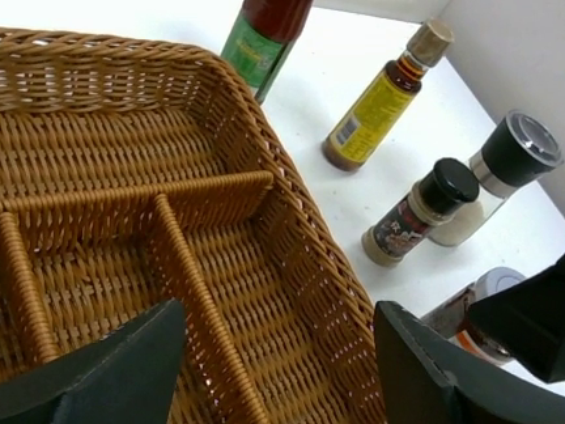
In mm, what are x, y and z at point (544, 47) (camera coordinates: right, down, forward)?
(363, -226, 714)

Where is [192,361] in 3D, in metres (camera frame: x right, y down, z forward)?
(-0.055, 0.091, 0.305)

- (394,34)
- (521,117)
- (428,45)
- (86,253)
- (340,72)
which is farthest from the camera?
(394,34)

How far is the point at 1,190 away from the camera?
0.322m

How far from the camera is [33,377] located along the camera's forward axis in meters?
0.088

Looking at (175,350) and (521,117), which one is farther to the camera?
(521,117)

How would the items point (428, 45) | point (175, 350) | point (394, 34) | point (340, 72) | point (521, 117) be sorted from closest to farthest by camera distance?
point (175, 350), point (428, 45), point (521, 117), point (340, 72), point (394, 34)

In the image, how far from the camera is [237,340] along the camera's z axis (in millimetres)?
330

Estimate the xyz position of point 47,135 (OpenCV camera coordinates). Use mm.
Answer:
(-162, -52, 359)

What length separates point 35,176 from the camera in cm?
33.7

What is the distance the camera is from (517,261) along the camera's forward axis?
54.8 centimetres

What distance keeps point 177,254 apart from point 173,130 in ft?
0.484

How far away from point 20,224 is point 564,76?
69.8 cm

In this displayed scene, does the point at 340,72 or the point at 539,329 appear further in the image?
the point at 340,72

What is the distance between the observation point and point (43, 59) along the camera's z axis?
1.124 ft

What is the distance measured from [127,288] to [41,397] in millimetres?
250

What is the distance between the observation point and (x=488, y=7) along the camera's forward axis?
2.545ft

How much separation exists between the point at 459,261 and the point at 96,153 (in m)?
0.348

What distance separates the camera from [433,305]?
44.6 cm

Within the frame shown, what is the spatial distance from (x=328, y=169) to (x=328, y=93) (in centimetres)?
11.8

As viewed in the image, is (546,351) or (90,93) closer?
(546,351)

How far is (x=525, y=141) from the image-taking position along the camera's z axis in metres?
0.420

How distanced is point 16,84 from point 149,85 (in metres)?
0.093
